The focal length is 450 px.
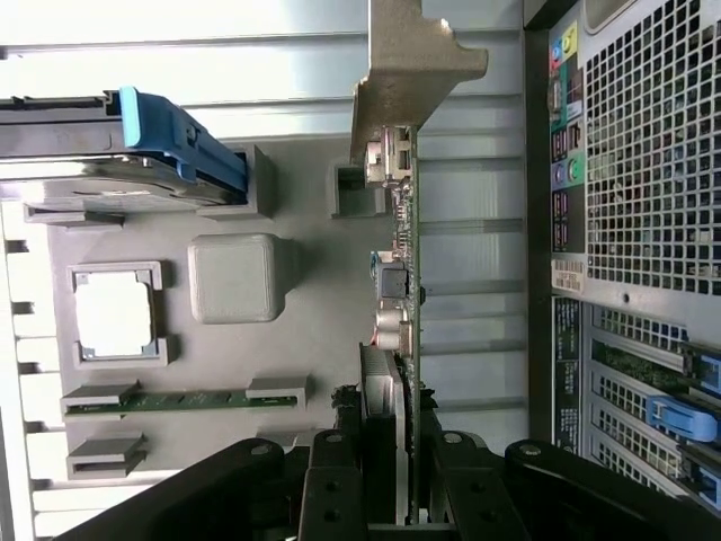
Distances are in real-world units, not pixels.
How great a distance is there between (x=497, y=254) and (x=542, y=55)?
12.2 cm

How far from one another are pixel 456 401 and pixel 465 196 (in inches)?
5.34

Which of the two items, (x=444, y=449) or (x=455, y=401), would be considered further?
(x=455, y=401)

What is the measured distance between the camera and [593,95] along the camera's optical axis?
0.221 metres

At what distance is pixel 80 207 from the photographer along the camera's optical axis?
0.224 metres

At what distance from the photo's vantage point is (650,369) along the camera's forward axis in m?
0.216

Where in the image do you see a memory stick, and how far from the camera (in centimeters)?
(186,399), 27.2 centimeters

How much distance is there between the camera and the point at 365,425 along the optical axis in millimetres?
122

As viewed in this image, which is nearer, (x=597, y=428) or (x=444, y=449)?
(x=444, y=449)

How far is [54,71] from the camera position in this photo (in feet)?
0.908

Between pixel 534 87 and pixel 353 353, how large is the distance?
0.650 ft

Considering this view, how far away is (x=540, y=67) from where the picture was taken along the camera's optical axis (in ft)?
0.865

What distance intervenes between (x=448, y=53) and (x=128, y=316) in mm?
246

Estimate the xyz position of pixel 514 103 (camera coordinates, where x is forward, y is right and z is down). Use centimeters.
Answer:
(27.9, 9.8, -10.9)

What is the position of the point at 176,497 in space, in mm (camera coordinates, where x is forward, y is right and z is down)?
(82, -34, 41)

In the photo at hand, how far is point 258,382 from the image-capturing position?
279mm

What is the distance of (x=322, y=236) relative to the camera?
0.282 metres

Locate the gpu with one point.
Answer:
[402,282]
